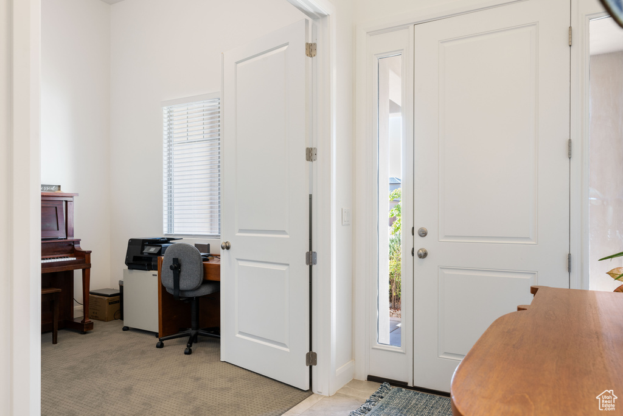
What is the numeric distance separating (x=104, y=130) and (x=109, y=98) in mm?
370

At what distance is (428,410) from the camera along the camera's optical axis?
7.30 feet

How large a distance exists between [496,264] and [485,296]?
0.19 meters

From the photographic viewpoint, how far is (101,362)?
3053mm

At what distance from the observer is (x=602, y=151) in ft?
6.98

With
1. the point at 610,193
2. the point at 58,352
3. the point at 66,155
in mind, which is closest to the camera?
the point at 610,193

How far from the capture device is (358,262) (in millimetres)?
2703

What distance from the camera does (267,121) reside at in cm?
274

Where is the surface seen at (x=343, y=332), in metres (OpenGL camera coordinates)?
(0.20, -0.76, -2.61)

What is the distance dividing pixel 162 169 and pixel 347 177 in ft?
8.10

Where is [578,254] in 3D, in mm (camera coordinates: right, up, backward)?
(1353, -238, -2150)

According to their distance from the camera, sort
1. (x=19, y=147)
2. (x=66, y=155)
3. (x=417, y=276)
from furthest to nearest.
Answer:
(x=66, y=155)
(x=417, y=276)
(x=19, y=147)

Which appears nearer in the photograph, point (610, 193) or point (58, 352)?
point (610, 193)

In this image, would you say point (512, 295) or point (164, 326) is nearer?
point (512, 295)

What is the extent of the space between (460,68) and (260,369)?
2.23 meters

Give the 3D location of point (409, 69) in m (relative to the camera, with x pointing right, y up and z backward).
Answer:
(0.60, 0.84, -2.57)

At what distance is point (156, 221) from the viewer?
4395 mm

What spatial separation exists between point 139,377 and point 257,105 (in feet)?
6.37

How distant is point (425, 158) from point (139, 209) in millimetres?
3244

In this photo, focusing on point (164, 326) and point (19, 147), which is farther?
point (164, 326)

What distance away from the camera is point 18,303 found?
1.08 metres

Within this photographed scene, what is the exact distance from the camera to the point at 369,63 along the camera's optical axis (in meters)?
2.69

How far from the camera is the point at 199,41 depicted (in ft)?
13.4
